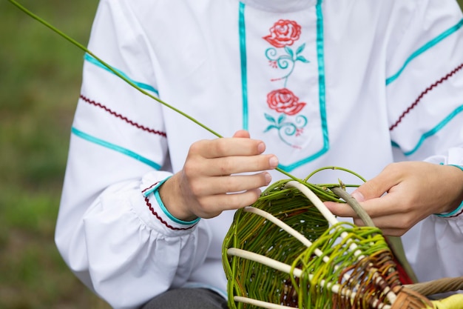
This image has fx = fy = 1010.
| the sleeve cuff @ column 163, row 207 distance from lens | 115.8 cm |
